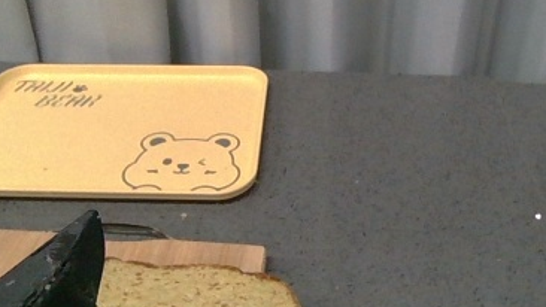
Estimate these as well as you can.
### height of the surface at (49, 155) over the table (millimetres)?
0 millimetres

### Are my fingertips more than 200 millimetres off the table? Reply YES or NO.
YES

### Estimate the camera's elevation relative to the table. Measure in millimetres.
336 millimetres

